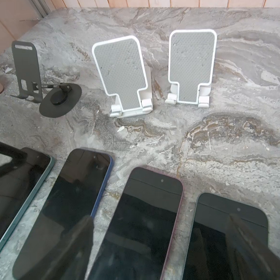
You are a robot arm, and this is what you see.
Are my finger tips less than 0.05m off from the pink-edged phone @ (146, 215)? No
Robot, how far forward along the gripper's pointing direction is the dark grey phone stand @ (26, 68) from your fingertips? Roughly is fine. 21cm
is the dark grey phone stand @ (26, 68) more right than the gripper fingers No
